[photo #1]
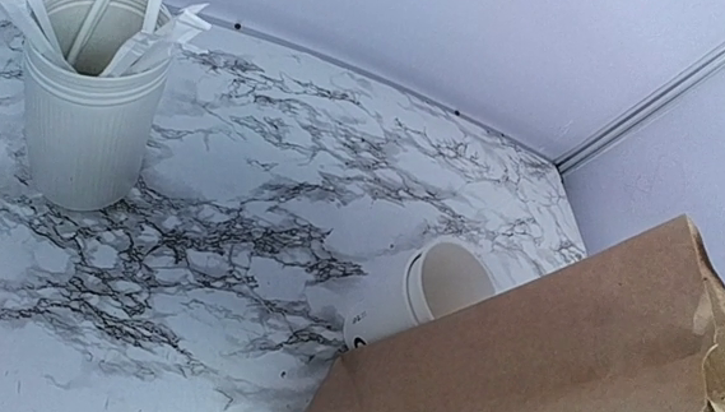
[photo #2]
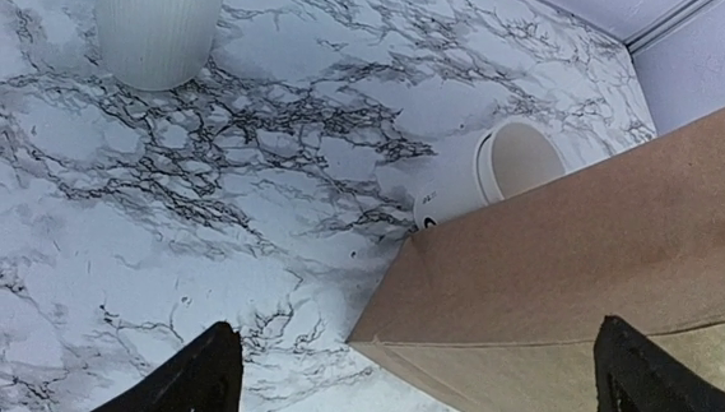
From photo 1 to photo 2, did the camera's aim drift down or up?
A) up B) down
B
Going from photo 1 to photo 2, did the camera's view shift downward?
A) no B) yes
B
